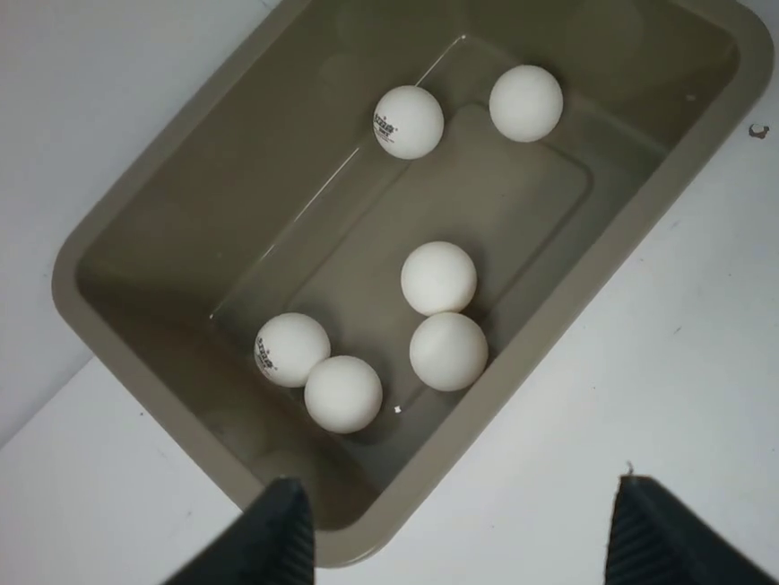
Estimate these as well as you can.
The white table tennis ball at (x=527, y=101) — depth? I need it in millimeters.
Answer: From where the picture was taken, the white table tennis ball at (x=527, y=101) is about 444 millimeters away.
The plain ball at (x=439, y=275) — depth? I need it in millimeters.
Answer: From where the picture was taken, the plain ball at (x=439, y=275) is about 421 millimeters away.
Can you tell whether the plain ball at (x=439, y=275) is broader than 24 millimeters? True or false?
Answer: True.
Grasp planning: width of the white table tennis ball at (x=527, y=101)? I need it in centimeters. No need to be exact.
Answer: The estimated width of the white table tennis ball at (x=527, y=101) is 4 centimeters.
